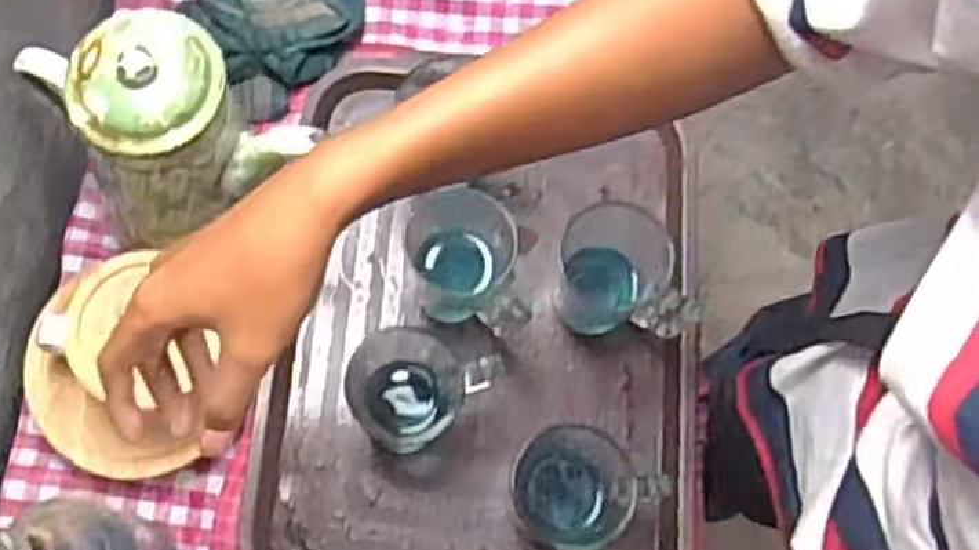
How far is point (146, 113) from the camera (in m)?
0.661
